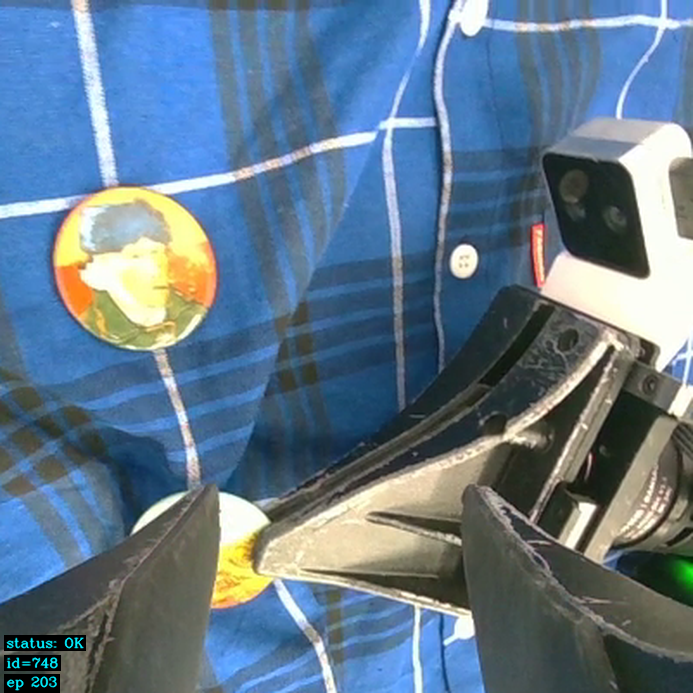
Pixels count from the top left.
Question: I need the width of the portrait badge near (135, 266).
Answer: 4.3 cm, roughly.

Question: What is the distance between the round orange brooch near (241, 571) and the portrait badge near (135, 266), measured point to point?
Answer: Around 8.9 cm.

